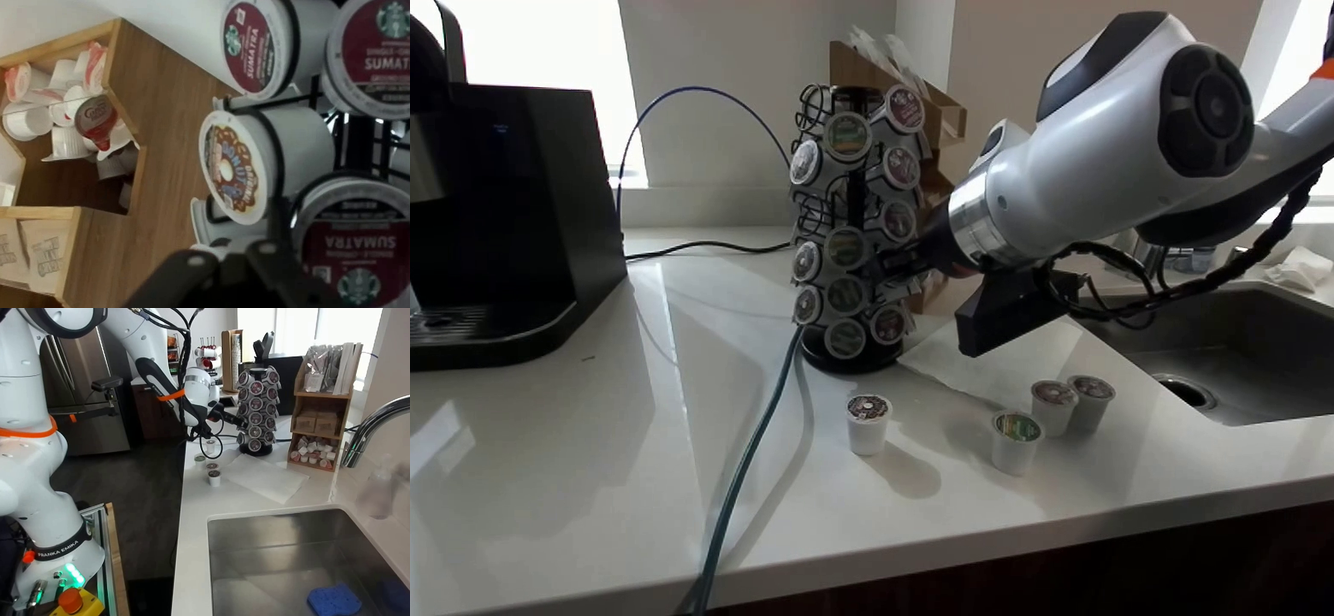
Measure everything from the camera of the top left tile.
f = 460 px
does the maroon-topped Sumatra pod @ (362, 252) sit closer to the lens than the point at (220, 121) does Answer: yes
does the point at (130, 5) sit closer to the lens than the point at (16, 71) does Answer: yes
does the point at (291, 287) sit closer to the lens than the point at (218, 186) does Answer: yes
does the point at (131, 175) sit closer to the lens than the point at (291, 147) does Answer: no
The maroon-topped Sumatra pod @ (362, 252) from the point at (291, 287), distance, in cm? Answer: about 5.5cm
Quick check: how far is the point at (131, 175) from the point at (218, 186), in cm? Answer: about 27.9cm
